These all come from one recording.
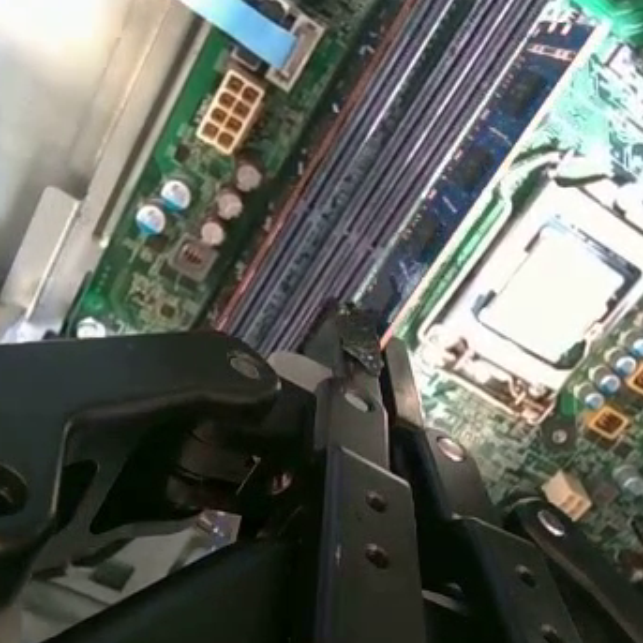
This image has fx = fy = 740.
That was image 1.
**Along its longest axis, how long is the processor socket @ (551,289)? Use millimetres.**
67 mm

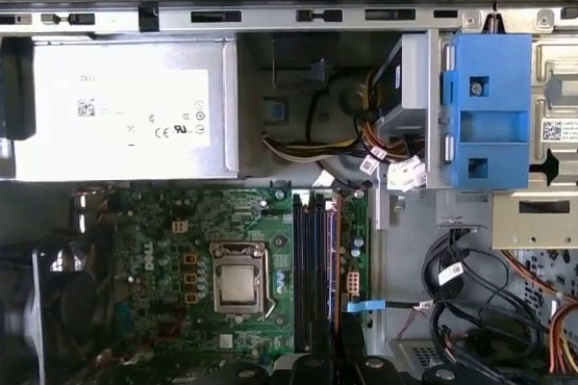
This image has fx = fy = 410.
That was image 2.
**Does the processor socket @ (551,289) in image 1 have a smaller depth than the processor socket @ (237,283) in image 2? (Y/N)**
Y

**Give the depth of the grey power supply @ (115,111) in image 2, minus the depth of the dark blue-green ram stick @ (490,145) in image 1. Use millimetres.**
33 mm

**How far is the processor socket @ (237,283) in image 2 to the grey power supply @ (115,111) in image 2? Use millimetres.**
198 mm

